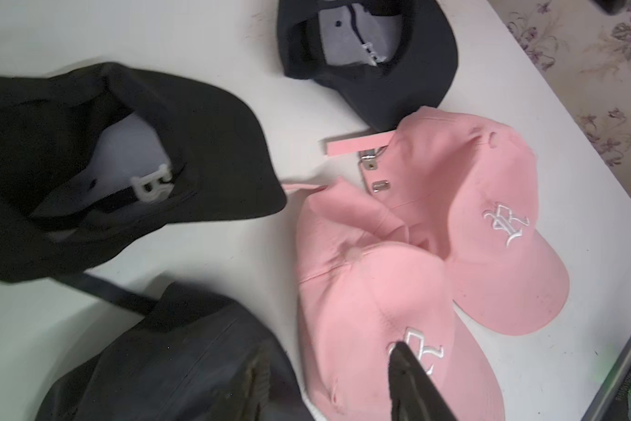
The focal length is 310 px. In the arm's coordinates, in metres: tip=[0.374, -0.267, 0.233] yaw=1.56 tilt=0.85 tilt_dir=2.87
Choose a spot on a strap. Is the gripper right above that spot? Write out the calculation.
Strap: pixel (375, 141)
Where the gripper would land: (265, 320)
Gap right in the image ≈ 0.119 m
Gap up in the image ≈ 0.188 m
Image right, in the arm's axes = (cos(yaw), sin(yaw)) = (cos(1.56), sin(1.56)) = (0.011, 1.000)
Image up, in the arm's axes = (-sin(yaw), cos(yaw)) = (-1.000, 0.011)
Move = gap right × image right + gap up × image up = 0.119 × (0.011, 1.000) + 0.188 × (-1.000, 0.011) = (-0.187, 0.121) m
Goal = tip + move = (0.374, -0.267) + (-0.187, 0.121) = (0.187, -0.146) m
Distance to move = √((-0.187)² + 0.121²) = 0.223 m
Lined up (within 0.02 m)? 0.223 ≥ 0.02, so no
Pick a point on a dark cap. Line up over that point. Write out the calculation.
Dark cap: pixel (363, 39)
Where the gripper would land: (265, 320)
Gap right in the image ≈ 0.109 m
Gap up in the image ≈ 0.333 m
Image right, in the arm's axes = (cos(yaw), sin(yaw)) = (cos(1.56), sin(1.56)) = (0.011, 1.000)
Image up, in the arm's axes = (-sin(yaw), cos(yaw)) = (-1.000, 0.011)
Move = gap right × image right + gap up × image up = 0.109 × (0.011, 1.000) + 0.333 × (-1.000, 0.011) = (-0.332, 0.113) m
Goal = tip + move = (0.374, -0.267) + (-0.332, 0.113) = (0.042, -0.154) m
Distance to move = √((-0.332)² + 0.113²) = 0.351 m
Lined up before the move (within 0.02 m)? 0.351 ≥ 0.02, so no
